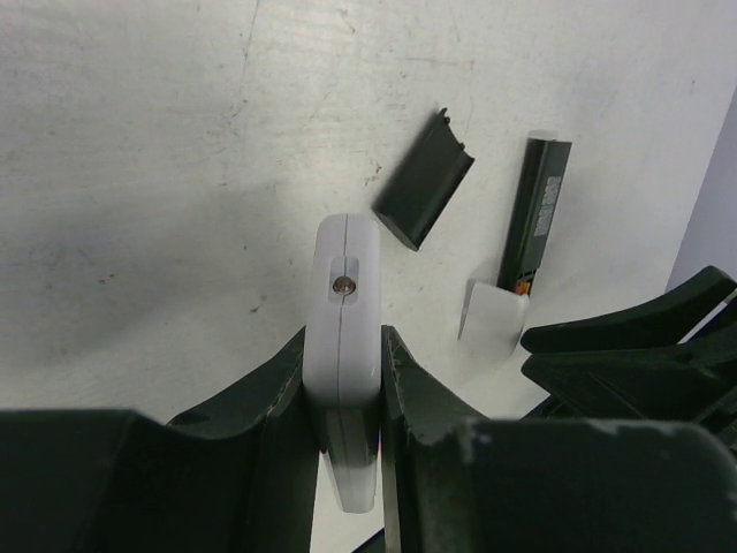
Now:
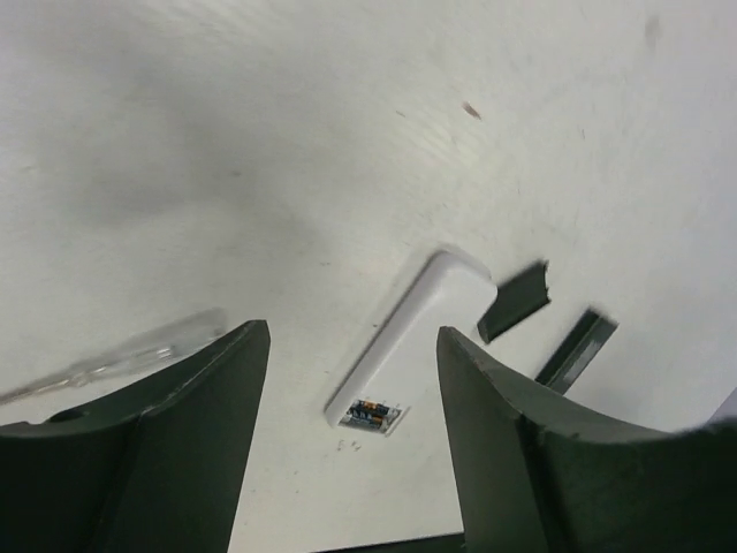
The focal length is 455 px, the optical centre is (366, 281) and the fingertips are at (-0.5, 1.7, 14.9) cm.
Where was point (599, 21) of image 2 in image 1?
out of view
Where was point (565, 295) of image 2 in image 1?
[492, 138]
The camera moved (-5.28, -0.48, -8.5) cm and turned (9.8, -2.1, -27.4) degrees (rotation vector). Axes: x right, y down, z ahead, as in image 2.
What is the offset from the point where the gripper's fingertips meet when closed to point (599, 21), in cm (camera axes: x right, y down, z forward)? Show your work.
In image 1: out of view, so can't triangulate
Depth ≈ 23.9 cm
Right of the camera ≈ 12.5 cm
Down from the camera ≈ -13.9 cm
From the fingertips = (right, down, depth) - fingertips = (12.5, -13.9, 23.9) - (-0.5, 1.7, 14.9) = (13.0, -15.6, 9.0) cm
Between the fingers? no
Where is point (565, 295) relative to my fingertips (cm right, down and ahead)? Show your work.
In image 1: (492, 138)
Lens distortion: small
Without the rotation = (492, 138) rotated by (-9.8, 2.1, 27.4) degrees = (539, 292)
Shift in x = 539 - 565 = -26 px
Pixels from centre = 539 - 366 = 173 px
Depth = (focal length * move right - pixels from centre * move ahead) / shift = (455 * (-5.28) - 173 * (-8.5)) / (-26) = (-2402.4 - (-1470.5)) / (-26) = -931.9 / (-26) = 35.8 cm
Right of the camera ≈ 15.9 cm
Down from the camera ≈ 1.1 cm
From the fingertips = (right, down, depth) - fingertips = (15.9, 1.1, 35.8) - (-0.5, 1.7, 14.9) = (16.4, -0.6, 20.9) cm
Between the fingers? no
